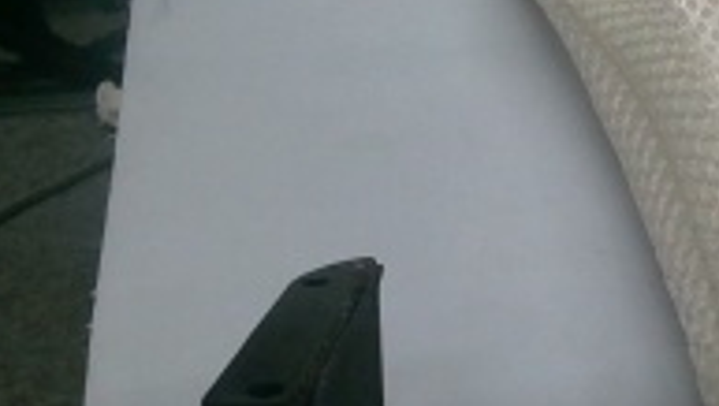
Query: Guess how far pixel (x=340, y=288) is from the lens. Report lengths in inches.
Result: 3.6 in
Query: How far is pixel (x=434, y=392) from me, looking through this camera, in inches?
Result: 5.5 in
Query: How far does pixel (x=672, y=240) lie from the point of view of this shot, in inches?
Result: 5.9 in
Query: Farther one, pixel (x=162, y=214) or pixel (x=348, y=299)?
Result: pixel (x=162, y=214)
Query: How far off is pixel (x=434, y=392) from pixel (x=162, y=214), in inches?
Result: 2.9 in
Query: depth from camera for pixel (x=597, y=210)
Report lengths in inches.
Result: 6.4 in
